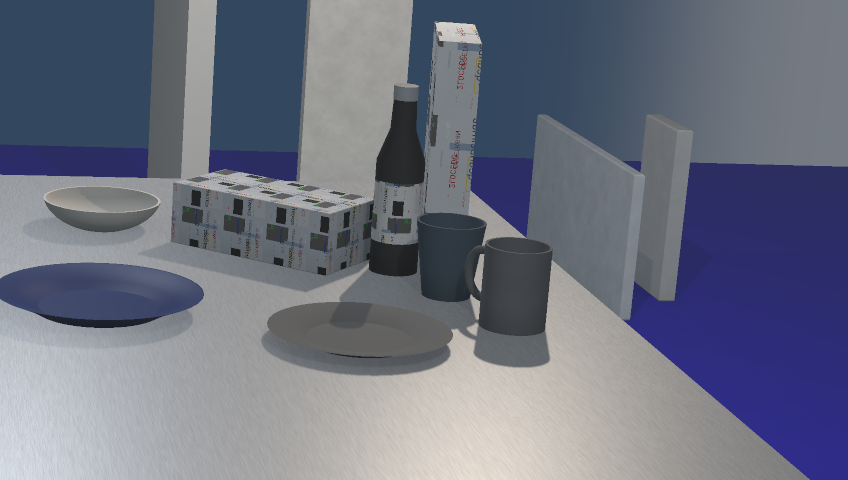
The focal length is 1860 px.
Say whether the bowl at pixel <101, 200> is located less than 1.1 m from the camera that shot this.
no
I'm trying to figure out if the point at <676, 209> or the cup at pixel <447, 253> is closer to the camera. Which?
The nearer one is the cup at pixel <447, 253>.
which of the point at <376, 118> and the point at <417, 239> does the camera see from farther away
The point at <376, 118> is further.
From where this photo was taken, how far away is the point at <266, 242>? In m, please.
Its depth is about 2.28 m.
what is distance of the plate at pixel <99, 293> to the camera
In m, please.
It's about 2.08 m away.
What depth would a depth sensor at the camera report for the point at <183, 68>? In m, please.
It's 5.07 m away.
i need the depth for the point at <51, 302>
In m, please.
Its depth is about 2.03 m.
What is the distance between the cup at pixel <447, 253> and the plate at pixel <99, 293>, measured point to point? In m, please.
Roughly 0.40 m in a straight line.
